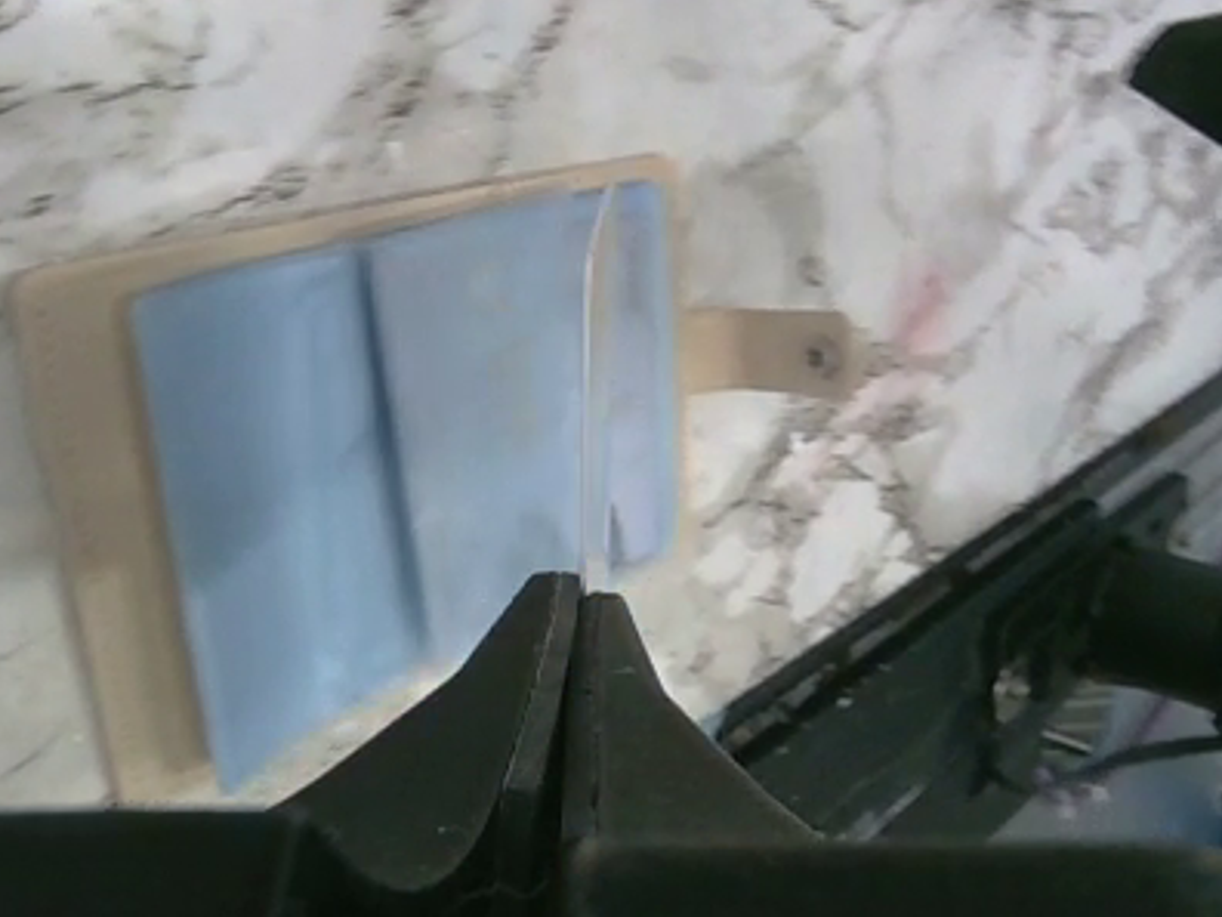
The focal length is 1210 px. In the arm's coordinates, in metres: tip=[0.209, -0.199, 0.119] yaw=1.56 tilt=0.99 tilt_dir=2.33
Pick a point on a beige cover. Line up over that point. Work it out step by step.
Beige cover: pixel (78, 368)
Going straight down, the gripper lands at: (175, 484)
Offset right in the picture ~ -0.013 m
Offset up in the picture ~ 0.022 m
Picture right, in the arm's axes = (cos(yaw), sin(yaw)) = (cos(1.56), sin(1.56)) = (0.011, 1.000)
Picture up, in the arm's axes = (-sin(yaw), cos(yaw)) = (-1.000, 0.011)
Move = offset right * picture right + offset up * picture up = -0.013 * (0.011, 1.000) + 0.022 * (-1.000, 0.011) = (-0.022, -0.013) m
Goal = tip + move = (0.209, -0.199) + (-0.022, -0.013) = (0.187, -0.212) m
Distance to move = sqrt((-0.022)**2 + (-0.013)**2) = 0.026 m
Lined up to begin with (within 0.02 m)? 0.026 >= 0.02, so no
